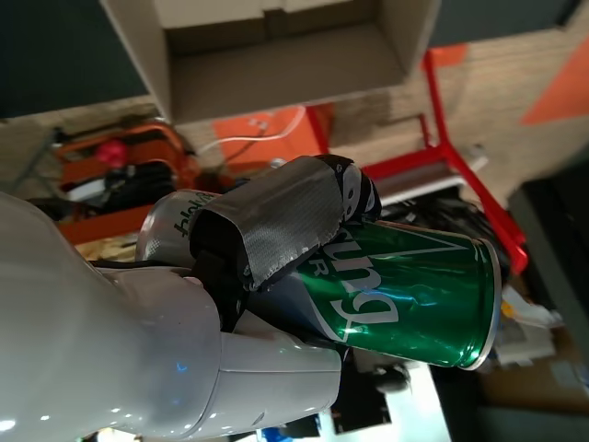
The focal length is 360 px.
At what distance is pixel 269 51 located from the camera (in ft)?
1.17

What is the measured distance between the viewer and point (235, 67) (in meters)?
0.35

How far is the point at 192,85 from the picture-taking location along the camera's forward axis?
340 mm

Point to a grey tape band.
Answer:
(281, 219)

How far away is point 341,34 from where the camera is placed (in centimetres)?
36.5

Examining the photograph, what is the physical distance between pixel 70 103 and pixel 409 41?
1.133 feet

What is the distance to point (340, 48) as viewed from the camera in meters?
0.36

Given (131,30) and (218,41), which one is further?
(218,41)

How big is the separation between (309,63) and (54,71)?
0.805 ft

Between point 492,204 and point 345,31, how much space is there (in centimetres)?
80.6

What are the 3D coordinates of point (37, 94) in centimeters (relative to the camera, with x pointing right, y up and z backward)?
(-26.3, 13.0, -36.2)

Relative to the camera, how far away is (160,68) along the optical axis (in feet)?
0.98

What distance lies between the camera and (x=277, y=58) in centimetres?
35.2

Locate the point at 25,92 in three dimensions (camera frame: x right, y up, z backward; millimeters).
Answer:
(-271, 130, -357)

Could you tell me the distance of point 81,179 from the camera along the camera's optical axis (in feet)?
4.58

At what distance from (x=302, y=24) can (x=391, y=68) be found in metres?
0.10

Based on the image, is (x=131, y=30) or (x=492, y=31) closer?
(x=131, y=30)

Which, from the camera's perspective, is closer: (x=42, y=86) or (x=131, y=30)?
(x=131, y=30)
